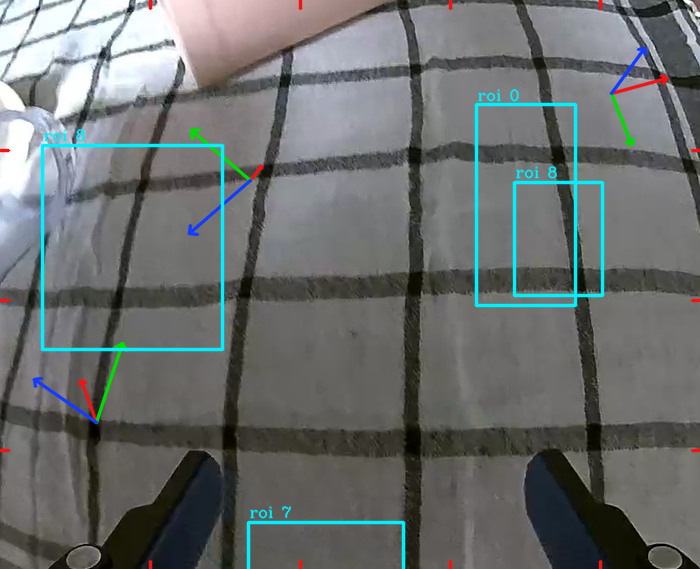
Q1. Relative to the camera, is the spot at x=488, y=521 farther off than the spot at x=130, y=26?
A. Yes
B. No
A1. B

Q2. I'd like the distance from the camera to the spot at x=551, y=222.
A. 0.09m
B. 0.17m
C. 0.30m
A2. B

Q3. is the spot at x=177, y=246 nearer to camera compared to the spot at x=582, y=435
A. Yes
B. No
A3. B

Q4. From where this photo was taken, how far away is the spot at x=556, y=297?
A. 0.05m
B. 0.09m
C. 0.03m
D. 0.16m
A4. D

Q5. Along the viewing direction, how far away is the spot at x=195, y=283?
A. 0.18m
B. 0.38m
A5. A

